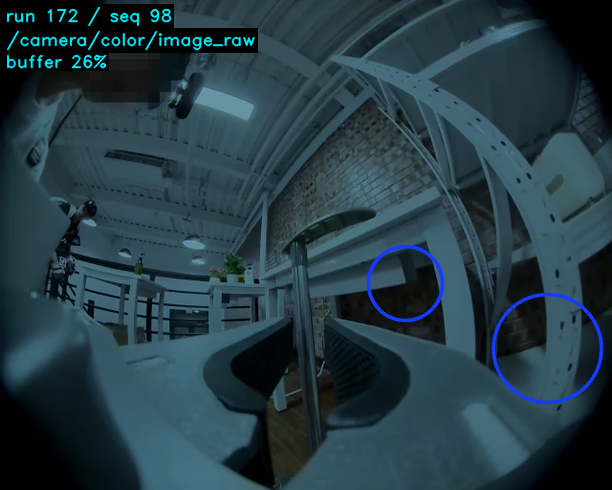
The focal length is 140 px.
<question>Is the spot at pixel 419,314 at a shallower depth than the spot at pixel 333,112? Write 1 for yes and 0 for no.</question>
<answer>1</answer>
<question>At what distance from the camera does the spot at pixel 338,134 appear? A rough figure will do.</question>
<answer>1.4 meters</answer>
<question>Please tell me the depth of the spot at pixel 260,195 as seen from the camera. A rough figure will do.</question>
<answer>2.9 meters</answer>
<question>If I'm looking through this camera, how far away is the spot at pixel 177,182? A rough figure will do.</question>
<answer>2.1 meters</answer>
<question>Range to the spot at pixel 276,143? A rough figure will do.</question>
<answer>2.1 meters</answer>
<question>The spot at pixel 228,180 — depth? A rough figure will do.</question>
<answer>2.7 meters</answer>
